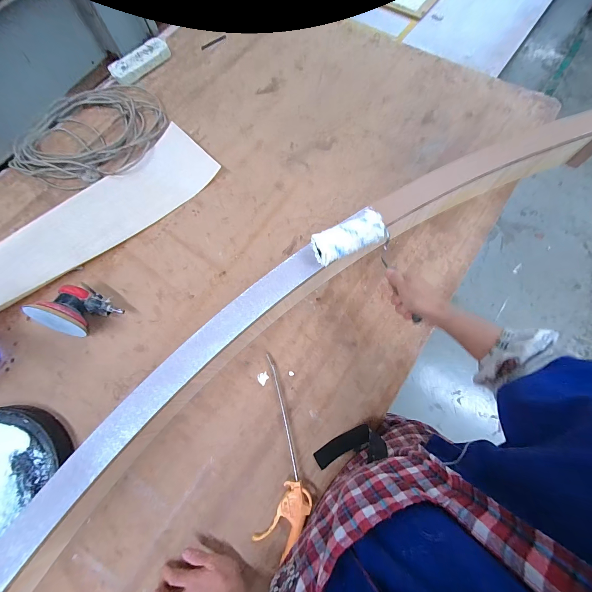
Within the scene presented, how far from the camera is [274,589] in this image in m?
0.26

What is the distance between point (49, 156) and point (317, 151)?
0.76 m

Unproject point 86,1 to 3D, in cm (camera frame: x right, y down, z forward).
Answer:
(-126.1, -177.6, 160.5)

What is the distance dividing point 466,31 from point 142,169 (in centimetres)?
224.8

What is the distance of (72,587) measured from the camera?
1.526 feet

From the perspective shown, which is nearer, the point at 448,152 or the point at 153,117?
the point at 448,152

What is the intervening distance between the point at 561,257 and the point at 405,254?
1330 mm

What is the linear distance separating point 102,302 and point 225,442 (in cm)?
40.2

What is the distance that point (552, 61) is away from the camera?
1.77 meters

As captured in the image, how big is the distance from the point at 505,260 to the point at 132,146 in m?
1.70

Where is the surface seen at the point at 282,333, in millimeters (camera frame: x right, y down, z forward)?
(-30, 84, 599)

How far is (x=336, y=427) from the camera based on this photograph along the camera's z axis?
21.04 inches

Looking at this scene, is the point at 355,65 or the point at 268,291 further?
the point at 355,65

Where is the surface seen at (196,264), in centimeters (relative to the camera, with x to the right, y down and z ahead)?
(-24.5, -7.7, 65.4)

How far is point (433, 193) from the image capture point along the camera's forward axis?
57.9 cm

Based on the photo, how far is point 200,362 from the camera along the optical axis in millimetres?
490

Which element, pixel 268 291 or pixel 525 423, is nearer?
pixel 525 423

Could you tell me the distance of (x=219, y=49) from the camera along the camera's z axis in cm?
87.8

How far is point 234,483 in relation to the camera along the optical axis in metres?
0.51

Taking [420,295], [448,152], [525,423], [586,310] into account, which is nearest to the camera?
[525,423]

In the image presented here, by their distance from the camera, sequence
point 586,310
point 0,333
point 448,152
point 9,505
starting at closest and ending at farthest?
1. point 9,505
2. point 0,333
3. point 448,152
4. point 586,310

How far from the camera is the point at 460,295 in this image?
136.2 centimetres

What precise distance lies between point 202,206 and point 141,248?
0.19m
